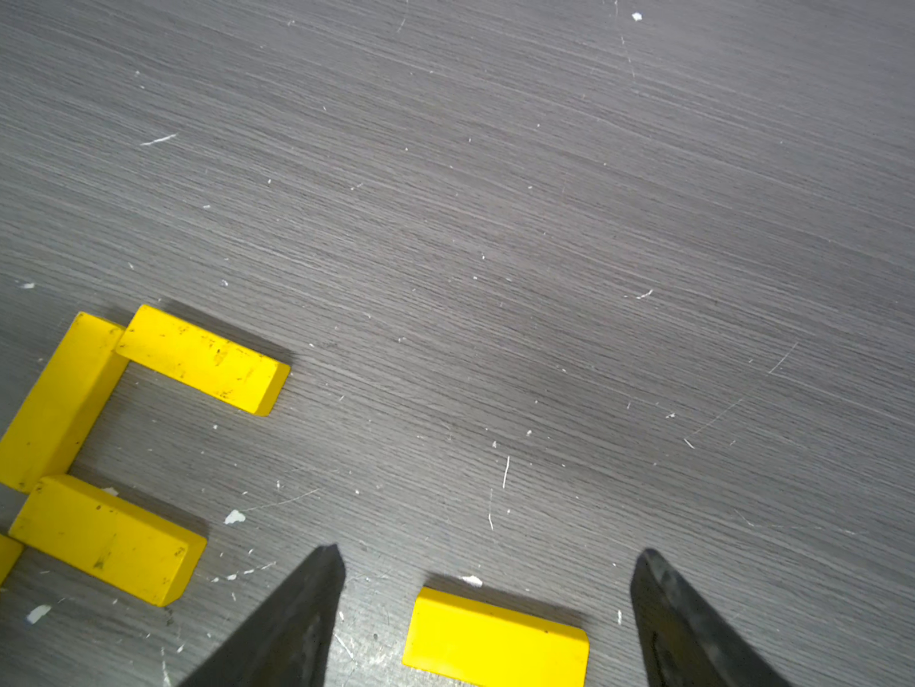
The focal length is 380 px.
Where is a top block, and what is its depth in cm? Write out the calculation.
Position in the image: (201, 359)
Endpoints: (126, 328), (279, 393)
Size in pixels = √((279 − 126)² + (393 − 328)²) = 166 px
True size ≈ 9.7 cm
Distance from the camera = focal length × true size ÷ size in pixels = 380 × 9.7 ÷ 166 = 22.2 cm
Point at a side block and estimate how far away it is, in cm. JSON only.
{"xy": [52, 404], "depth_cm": 21.2}
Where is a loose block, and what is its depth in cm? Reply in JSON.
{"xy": [496, 639], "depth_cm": 18.8}
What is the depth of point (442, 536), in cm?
21.3
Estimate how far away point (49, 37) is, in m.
0.290
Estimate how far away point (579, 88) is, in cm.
28.1
